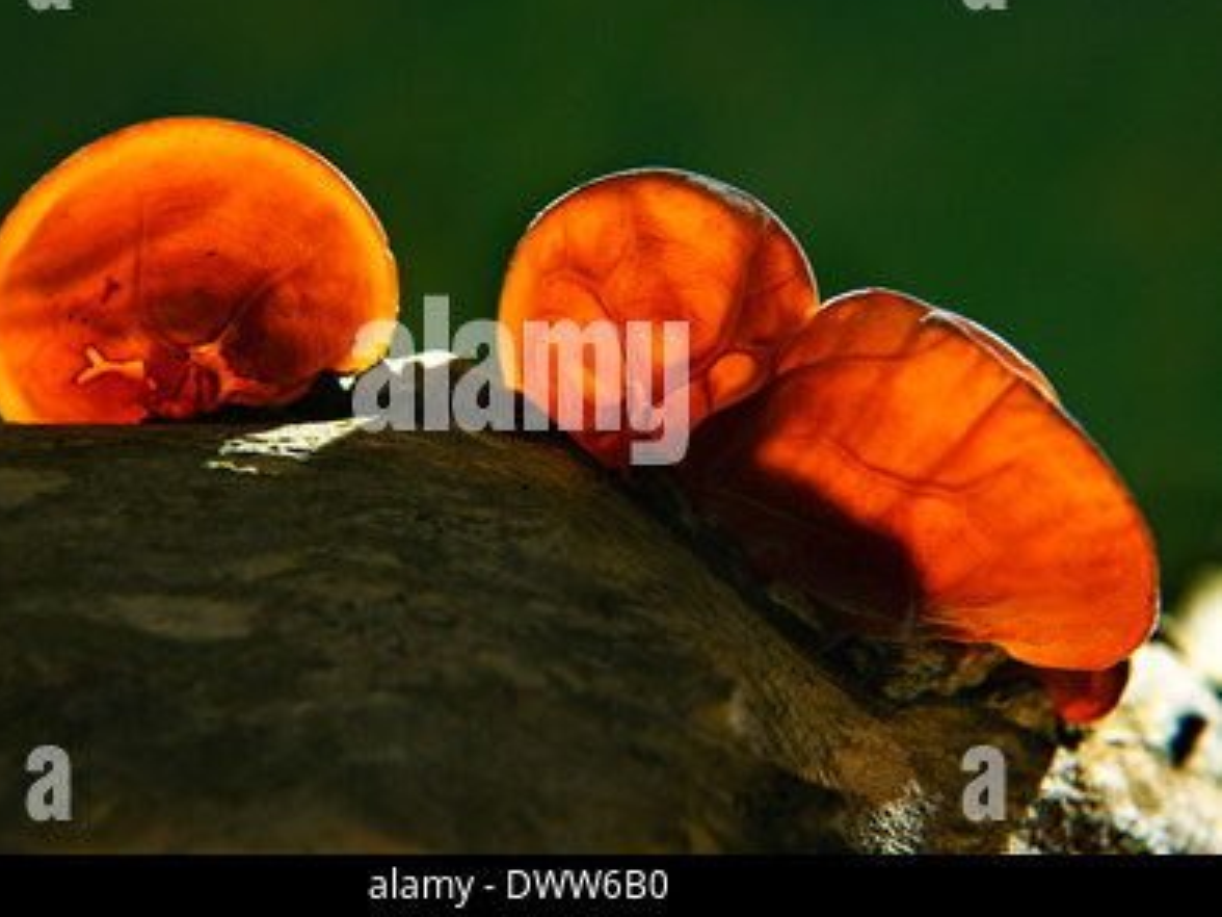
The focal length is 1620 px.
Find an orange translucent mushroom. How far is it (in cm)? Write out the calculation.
Pixel: (936, 497)
Edges: (762, 391), (1148, 634)
Apparent span = √((1148 - 762)² + (634 - 391)²) = 456 px
Actual span ≈ 4.9 cm
Depth = focal length · actual span / apparent span = 1620 · 4.9 / 456 = 17.4 cm
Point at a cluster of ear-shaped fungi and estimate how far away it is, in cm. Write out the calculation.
Pixel: (774, 372)
Edges: (17, 213), (1148, 531)
Apparent span = √((1148 - 17)² + (531 - 213)²) = 1175 px
Actual span ≈ 13.2 cm
Depth = focal length · actual span / apparent span = 1620 · 13.2 / 1175 = 18.2 cm
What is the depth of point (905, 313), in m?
0.170
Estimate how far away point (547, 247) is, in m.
0.186
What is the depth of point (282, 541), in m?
0.156
